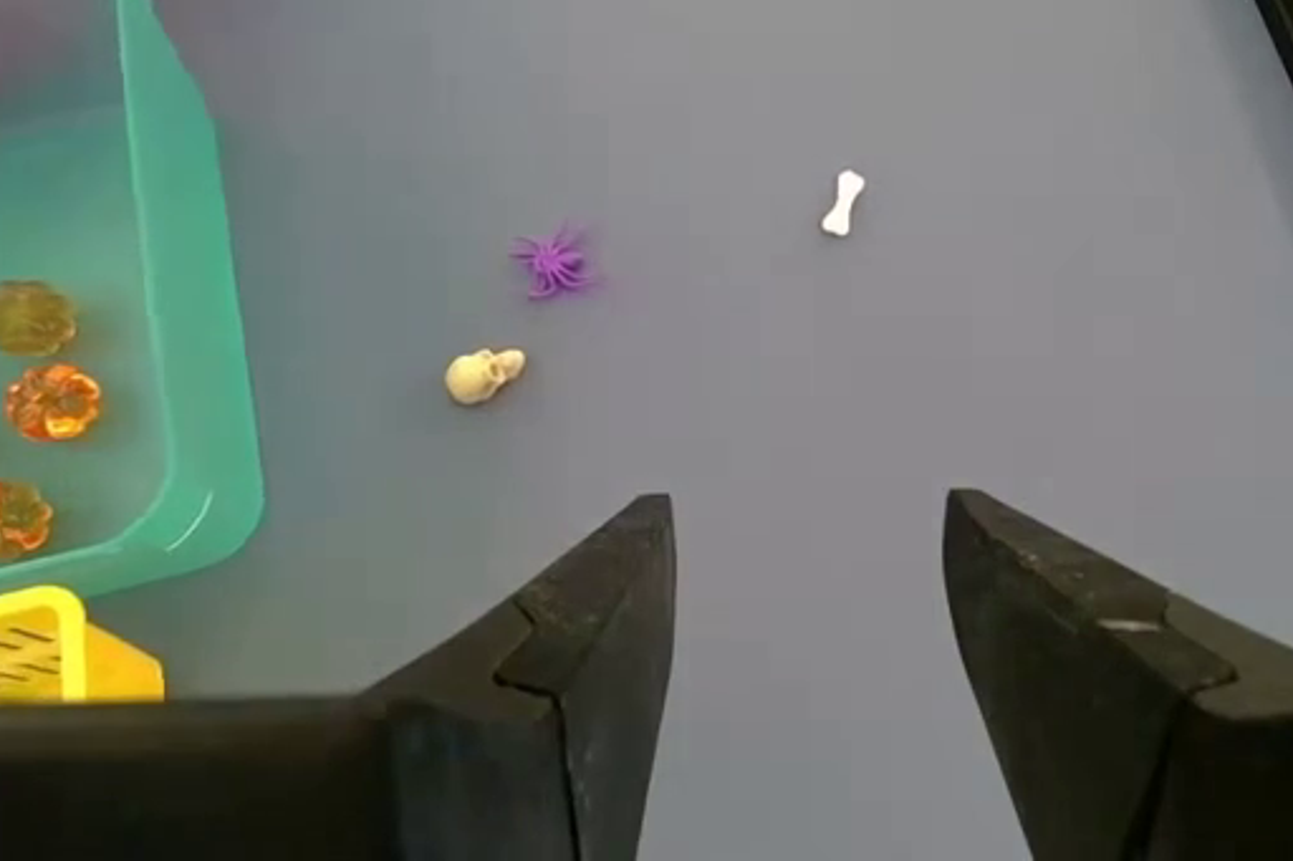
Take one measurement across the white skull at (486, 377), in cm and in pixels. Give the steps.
Physical size ≈ 2.3 cm
Opposite edges: (445, 377), (518, 377)
Size in the image = 518 − 445 = 73 px
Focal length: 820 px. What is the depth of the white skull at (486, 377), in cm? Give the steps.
Depth = focal length × physical size / size in the image = 820 × 2.3 / 73 = 25.8 cm
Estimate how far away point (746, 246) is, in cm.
29.1
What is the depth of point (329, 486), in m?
0.255
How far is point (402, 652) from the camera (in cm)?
24.0
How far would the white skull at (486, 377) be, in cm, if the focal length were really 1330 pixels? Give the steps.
Depth = focal length × physical size / size in the image = 1330 × 2.3 / 73 = 41.9 cm
